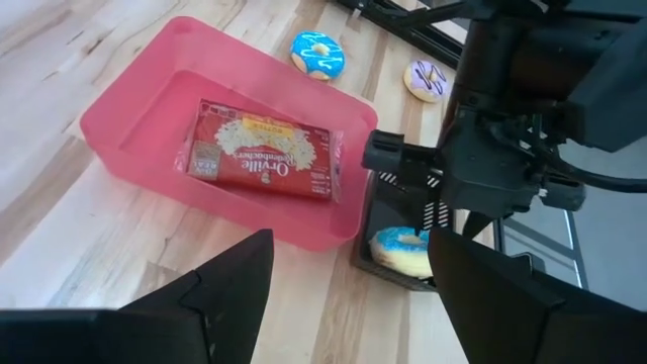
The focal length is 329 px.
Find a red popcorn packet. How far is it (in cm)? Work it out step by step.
Pixel: (265, 163)
Edges: (192, 137), (337, 173)
Size in pixels = √((337 − 192)² + (173 − 137)²) = 149 px
Real size ≈ 17.0 cm
Distance = focal length × real size ÷ size in pixels = 329 × 17.0 ÷ 149 = 37.5 cm
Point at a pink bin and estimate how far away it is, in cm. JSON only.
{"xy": [133, 125], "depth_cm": 33.8}
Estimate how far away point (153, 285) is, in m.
0.282
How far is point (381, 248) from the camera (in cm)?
34.1
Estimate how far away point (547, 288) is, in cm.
6.5
